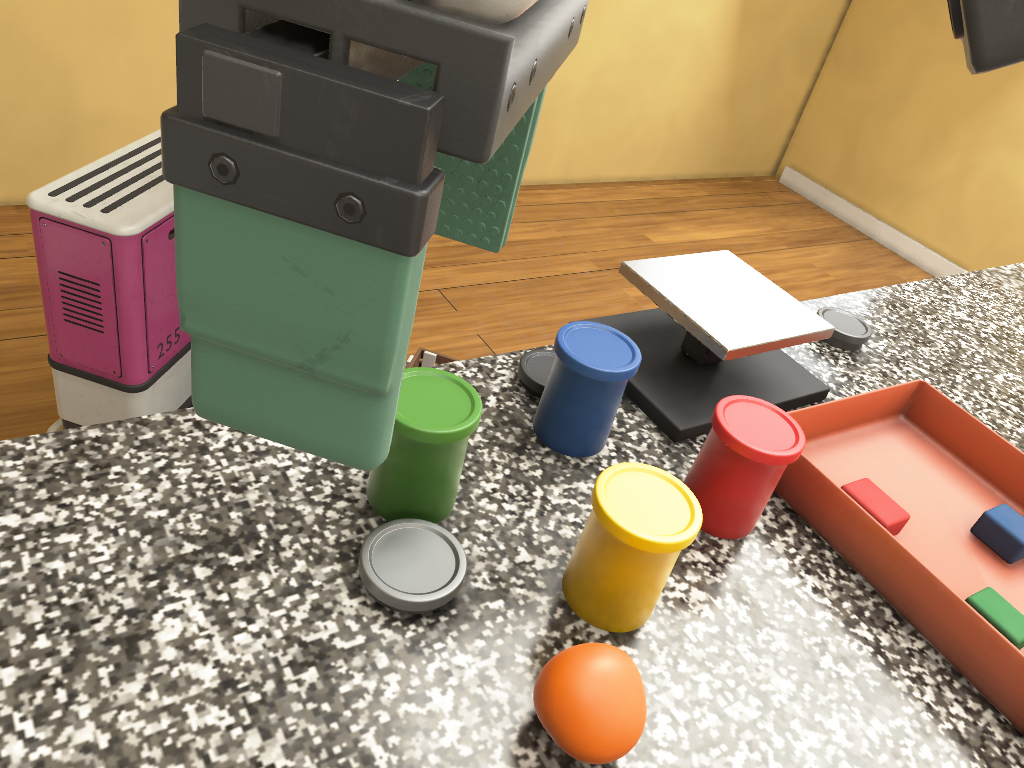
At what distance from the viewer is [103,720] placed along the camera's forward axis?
14.92 inches

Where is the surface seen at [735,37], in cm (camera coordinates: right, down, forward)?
(100.2, -155.3, 359.3)

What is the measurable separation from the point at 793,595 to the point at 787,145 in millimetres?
4177

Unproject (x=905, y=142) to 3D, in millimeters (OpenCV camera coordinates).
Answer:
(1826, -1121, 3721)

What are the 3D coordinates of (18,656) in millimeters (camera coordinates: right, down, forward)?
(-243, 134, 394)

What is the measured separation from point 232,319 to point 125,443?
437 mm

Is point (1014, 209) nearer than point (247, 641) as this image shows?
No

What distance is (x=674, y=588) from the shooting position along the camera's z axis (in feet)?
1.729

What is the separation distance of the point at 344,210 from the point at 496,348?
2289 mm

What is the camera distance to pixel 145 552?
0.458 meters

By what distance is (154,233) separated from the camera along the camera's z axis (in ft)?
4.012

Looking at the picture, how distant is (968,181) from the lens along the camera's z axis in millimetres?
3520

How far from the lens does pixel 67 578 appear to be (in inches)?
17.08

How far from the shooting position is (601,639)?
481 millimetres

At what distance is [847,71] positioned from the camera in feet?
12.785

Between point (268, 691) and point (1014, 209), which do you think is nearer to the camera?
point (268, 691)

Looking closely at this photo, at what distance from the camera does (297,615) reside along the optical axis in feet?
1.468

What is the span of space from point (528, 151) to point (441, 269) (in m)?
2.522

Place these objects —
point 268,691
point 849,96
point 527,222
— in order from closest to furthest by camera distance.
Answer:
point 268,691 → point 527,222 → point 849,96

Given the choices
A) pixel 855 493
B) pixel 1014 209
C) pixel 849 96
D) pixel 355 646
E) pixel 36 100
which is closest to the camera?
pixel 355 646

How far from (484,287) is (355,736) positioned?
2336 millimetres

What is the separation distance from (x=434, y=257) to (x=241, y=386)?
2669 mm

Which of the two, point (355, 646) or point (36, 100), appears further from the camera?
point (36, 100)
